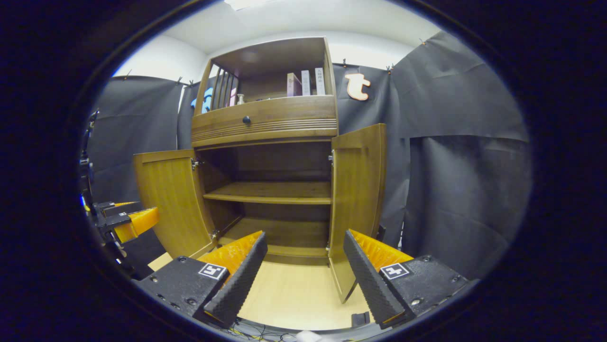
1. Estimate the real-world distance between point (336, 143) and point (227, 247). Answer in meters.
0.369 m
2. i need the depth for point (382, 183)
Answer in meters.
0.175 m
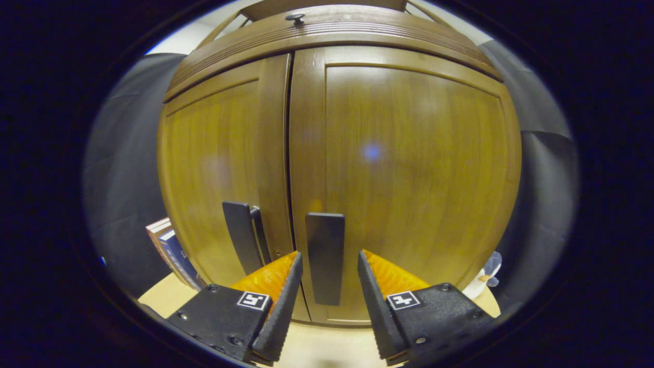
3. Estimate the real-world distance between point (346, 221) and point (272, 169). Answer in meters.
0.094 m
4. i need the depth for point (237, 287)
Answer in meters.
0.076 m
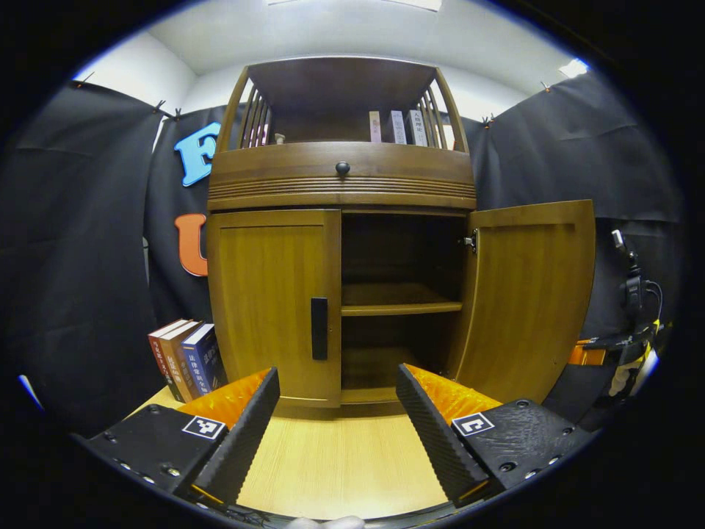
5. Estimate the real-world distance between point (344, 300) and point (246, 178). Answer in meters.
0.355 m
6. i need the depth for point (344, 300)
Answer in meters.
0.516 m
